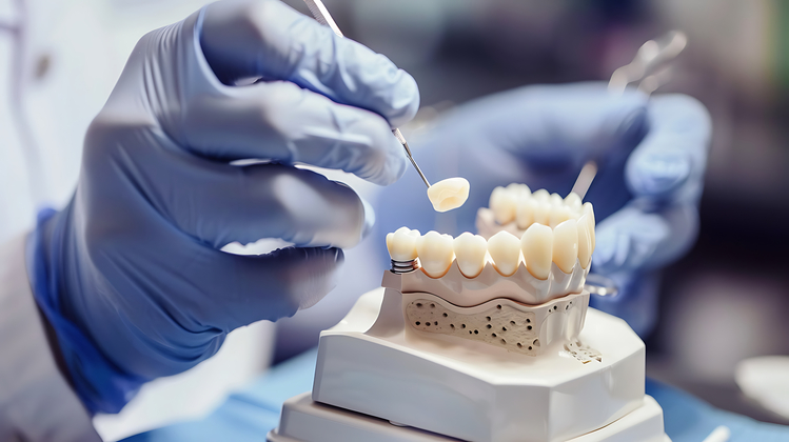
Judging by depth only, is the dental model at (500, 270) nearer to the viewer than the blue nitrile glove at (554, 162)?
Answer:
yes
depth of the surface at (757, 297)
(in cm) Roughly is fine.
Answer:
27
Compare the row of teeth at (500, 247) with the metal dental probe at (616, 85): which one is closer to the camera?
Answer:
row of teeth
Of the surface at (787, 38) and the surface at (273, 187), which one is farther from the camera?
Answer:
surface at (787, 38)
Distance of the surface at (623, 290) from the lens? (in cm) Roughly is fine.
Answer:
28
